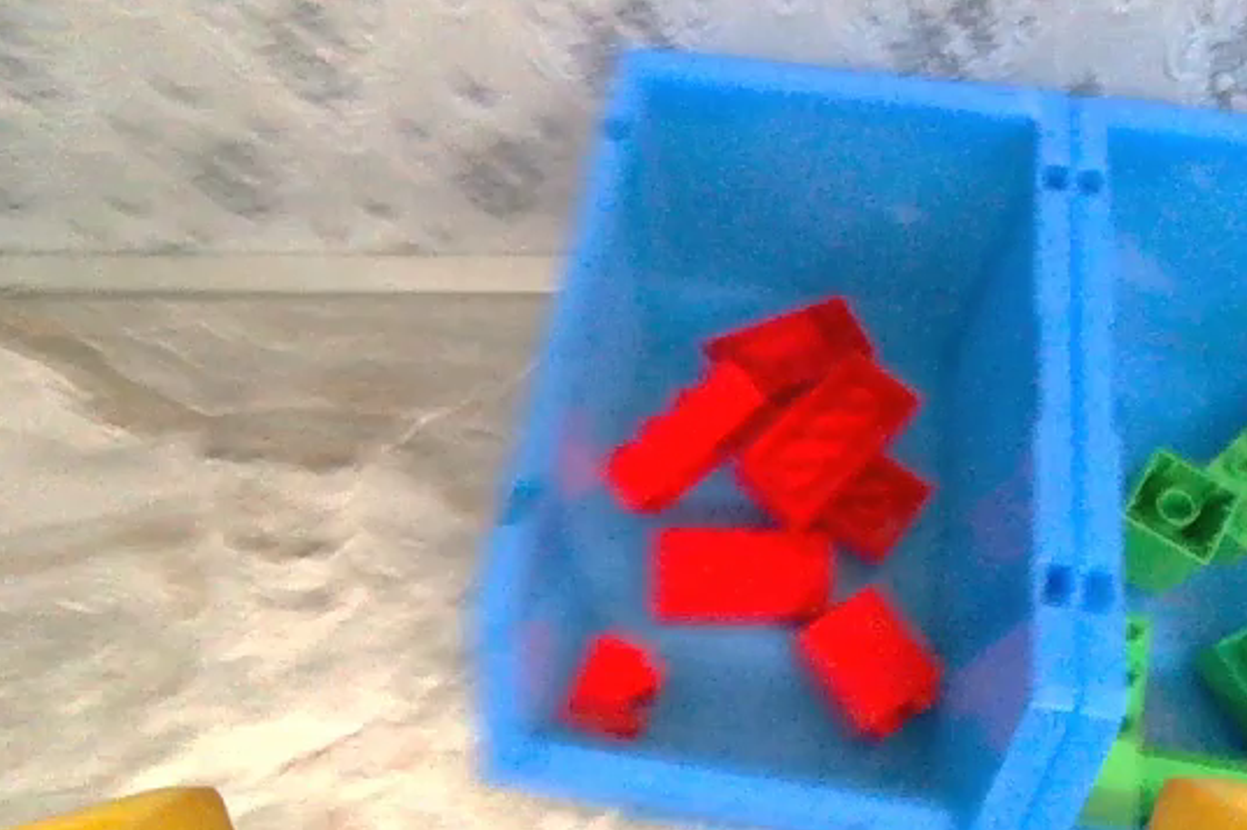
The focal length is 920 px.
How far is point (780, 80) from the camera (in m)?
0.302
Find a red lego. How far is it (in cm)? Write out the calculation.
Location: (710, 573)
Endpoints: (652, 574), (831, 574)
Size in the image = 831 - 652 = 179 px
True size: about 6.4 cm
Depth = focal length * true size / size in the image = 920 * 6.4 / 179 = 32.9 cm
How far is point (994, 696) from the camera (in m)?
0.253
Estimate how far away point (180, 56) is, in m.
0.337
